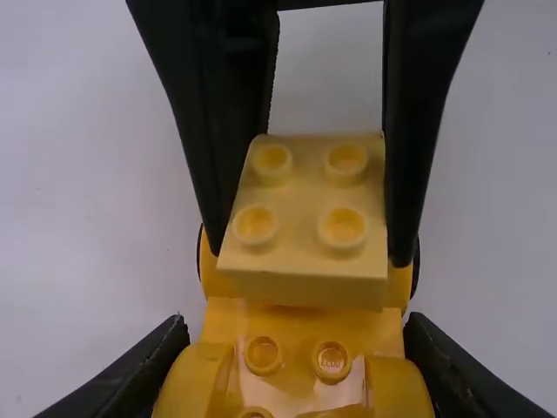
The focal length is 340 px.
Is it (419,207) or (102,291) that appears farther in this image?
(102,291)

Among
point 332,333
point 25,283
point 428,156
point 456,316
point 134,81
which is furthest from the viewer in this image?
point 134,81

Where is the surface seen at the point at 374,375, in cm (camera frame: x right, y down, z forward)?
(1.9, 3.6, 7.3)

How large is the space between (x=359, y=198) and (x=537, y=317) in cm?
7.2

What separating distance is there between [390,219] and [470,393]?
0.118ft

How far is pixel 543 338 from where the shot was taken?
97 millimetres

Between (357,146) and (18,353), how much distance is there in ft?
0.418

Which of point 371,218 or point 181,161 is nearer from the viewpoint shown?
point 371,218

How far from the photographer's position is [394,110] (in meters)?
0.061

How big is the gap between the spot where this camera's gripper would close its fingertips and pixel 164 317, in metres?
0.045

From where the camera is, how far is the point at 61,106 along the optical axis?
0.190m

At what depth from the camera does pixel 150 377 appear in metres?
0.061

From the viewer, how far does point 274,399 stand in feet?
0.255

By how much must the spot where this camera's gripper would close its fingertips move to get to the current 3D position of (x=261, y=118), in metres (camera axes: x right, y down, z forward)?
(-0.008, -0.063, 0.008)

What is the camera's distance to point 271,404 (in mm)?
77

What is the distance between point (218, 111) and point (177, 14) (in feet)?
0.060

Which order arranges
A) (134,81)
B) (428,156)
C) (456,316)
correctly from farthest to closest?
(134,81), (456,316), (428,156)

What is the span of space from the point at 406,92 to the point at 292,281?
4.3 centimetres

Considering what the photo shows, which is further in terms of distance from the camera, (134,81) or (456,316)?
(134,81)

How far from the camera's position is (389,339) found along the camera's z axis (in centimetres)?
8.0

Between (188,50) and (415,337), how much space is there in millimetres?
85

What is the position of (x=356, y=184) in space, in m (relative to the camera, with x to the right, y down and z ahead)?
(0.016, -0.007, 0.079)

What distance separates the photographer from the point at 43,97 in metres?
0.198

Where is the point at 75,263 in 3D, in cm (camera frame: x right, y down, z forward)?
(-8.1, 2.0, 13.0)

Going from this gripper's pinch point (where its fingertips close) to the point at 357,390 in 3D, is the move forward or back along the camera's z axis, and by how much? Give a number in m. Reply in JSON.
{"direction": "back", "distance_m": 0.018}

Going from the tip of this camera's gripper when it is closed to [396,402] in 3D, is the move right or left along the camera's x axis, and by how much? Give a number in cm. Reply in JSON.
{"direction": "right", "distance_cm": 2.1}

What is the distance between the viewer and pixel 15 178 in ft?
0.527
